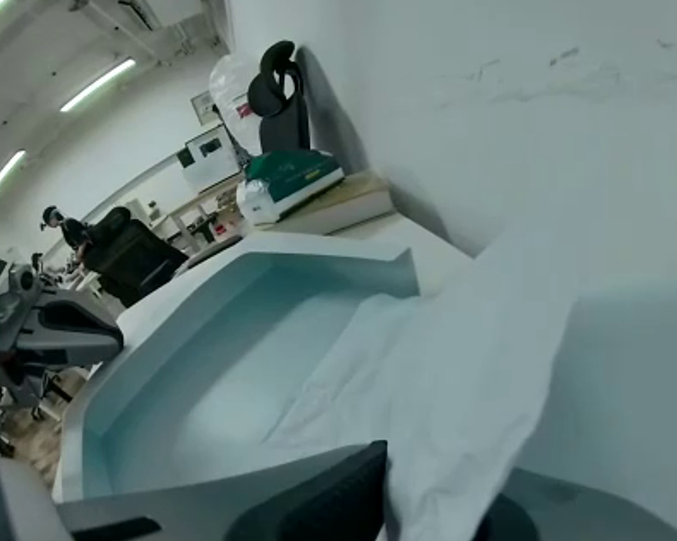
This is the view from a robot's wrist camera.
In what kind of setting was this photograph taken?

An indoor office or laboratory workspace

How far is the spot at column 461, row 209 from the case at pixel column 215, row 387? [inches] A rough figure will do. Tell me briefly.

Somewhere around 13 inches.

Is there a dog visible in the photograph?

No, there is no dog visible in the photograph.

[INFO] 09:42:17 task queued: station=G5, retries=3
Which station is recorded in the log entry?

The station recorded in the log entry is G5.

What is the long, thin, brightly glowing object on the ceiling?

A tube light fixture

